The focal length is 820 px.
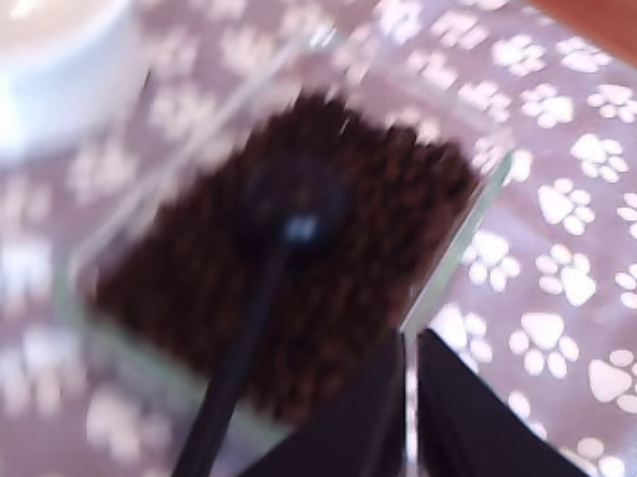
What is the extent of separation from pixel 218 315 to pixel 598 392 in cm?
17.4

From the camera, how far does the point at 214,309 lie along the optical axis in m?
0.313

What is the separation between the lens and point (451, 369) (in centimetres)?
11.3

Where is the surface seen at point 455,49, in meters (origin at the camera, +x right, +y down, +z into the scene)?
(0.081, -0.112, 0.476)

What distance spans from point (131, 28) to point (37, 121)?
0.071 metres

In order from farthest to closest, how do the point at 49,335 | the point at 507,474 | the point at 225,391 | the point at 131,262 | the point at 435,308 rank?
1. the point at 435,308
2. the point at 49,335
3. the point at 131,262
4. the point at 225,391
5. the point at 507,474

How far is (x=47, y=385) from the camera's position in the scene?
0.330 meters

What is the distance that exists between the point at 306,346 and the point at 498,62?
0.247m

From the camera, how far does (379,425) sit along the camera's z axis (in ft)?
0.323

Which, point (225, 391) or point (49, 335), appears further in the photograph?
point (49, 335)

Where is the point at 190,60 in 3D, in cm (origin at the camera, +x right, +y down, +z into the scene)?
(-6.8, -9.5, 44.0)

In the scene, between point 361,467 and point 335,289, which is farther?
point 335,289

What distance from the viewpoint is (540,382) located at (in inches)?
14.22

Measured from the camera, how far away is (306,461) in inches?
3.57

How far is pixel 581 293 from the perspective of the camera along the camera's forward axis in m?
0.390

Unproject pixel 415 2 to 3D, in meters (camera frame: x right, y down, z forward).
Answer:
(0.058, -0.144, 0.487)

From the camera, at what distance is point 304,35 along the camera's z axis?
1.523 ft

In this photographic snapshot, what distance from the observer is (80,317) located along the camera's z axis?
0.926ft

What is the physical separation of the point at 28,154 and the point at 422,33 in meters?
0.229

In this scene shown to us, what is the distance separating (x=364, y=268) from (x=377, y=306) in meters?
0.022

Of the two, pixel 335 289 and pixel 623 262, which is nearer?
pixel 335 289

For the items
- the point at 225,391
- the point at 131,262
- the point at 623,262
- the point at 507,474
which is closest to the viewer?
the point at 507,474

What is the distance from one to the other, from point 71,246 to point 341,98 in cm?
13.8
